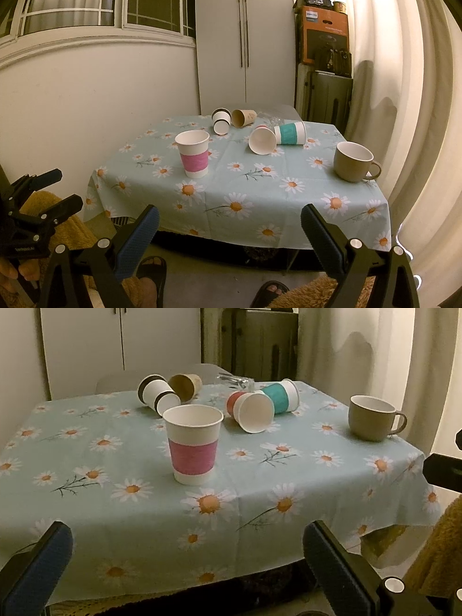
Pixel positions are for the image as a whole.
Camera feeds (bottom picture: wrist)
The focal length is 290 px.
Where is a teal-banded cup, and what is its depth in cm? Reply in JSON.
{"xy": [279, 396], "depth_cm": 57.1}
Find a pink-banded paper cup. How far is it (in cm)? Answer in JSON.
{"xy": [192, 443], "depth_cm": 34.6}
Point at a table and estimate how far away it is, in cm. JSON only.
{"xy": [282, 543], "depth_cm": 39.7}
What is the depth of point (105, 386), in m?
1.03
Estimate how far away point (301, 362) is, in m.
1.35
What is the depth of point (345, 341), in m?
1.09
